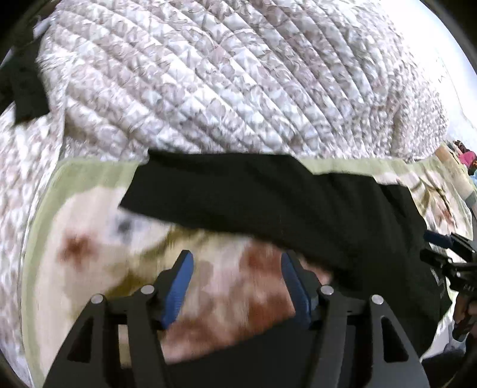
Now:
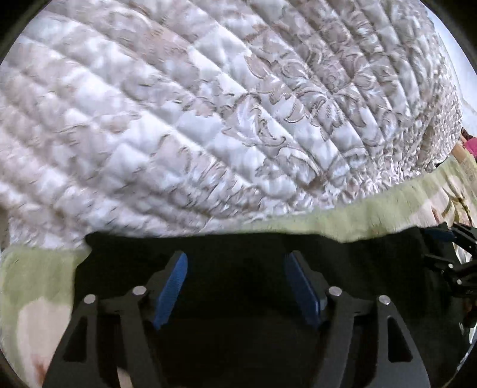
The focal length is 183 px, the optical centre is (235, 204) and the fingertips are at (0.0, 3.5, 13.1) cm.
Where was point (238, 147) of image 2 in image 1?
[250, 110]
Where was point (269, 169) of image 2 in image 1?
[266, 125]
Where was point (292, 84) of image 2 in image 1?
[281, 82]
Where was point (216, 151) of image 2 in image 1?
[238, 111]
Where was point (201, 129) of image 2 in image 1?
[232, 98]
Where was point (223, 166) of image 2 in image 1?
[241, 119]
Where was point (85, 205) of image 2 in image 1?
[155, 129]
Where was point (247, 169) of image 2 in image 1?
[253, 123]
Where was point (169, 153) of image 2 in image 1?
[215, 107]
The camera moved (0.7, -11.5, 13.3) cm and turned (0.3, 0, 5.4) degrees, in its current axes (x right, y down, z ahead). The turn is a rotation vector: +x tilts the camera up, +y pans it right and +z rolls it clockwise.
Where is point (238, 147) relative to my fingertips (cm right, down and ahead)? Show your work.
Same point in image 1: (250, 110)
Lens distortion: too large to triangulate
Depth ~ 16.7 cm
Right of the camera = (x - centre x) * depth / focal length = (238 - 235) * 16.7 / 183 = 0.3 cm
Down from the camera = (y - centre y) * depth / focal length = (147 - 204) * 16.7 / 183 = -5.2 cm
Offset = (right, down, depth) - fingertips = (0.3, -5.2, 16.7) - (0.0, 3.5, 13.1) = (0.3, -8.7, 3.6) cm
Between the fingers? no
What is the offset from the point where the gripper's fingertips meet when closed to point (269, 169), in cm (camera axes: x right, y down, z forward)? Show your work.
Same point in image 1: (266, 125)
Lens distortion: too large to triangulate
Depth ~ 19.0 cm
Right of the camera = (x - centre x) * depth / focal length = (269 - 235) * 19.0 / 183 = 3.5 cm
Down from the camera = (y - centre y) * depth / focal length = (169 - 204) * 19.0 / 183 = -3.6 cm
Offset = (right, down, depth) - fingertips = (3.5, -3.6, 19.0) - (0.0, 3.5, 13.1) = (3.5, -7.1, 5.9) cm
Between the fingers? no
